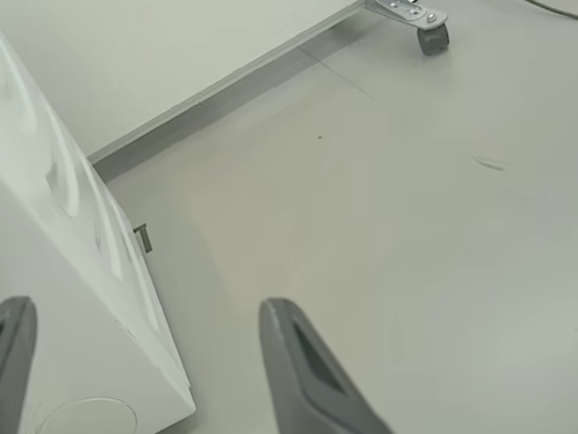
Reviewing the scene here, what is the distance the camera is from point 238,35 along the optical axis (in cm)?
102.2

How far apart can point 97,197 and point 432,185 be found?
41.8 centimetres

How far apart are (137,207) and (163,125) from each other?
0.807 feet

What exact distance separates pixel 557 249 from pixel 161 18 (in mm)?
653

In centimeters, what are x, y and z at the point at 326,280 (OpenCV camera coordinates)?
(4.1, 7.7, 72.1)

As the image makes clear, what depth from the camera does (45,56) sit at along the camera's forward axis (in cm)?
89.0

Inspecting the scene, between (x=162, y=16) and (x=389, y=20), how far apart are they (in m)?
0.424

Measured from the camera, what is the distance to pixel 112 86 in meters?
0.967

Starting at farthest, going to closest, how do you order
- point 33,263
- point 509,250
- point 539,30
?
point 539,30
point 509,250
point 33,263

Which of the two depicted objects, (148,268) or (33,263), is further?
(148,268)

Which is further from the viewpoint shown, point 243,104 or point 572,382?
point 243,104

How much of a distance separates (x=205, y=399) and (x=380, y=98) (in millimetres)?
559

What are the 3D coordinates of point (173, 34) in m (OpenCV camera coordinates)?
(-0.190, -0.305, 0.967)

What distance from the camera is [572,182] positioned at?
72.6 centimetres

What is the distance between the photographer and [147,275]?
0.756 metres

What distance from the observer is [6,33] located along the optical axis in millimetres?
844

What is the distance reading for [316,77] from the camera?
3.542ft

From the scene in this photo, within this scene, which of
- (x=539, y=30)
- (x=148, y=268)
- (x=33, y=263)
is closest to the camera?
(x=33, y=263)

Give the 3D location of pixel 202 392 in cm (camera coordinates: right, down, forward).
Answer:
(-9.4, 19.8, 63.8)

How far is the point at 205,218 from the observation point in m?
0.885

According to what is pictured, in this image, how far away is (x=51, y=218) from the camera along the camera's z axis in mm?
431

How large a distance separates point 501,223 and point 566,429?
0.816 feet

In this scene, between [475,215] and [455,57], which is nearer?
[475,215]
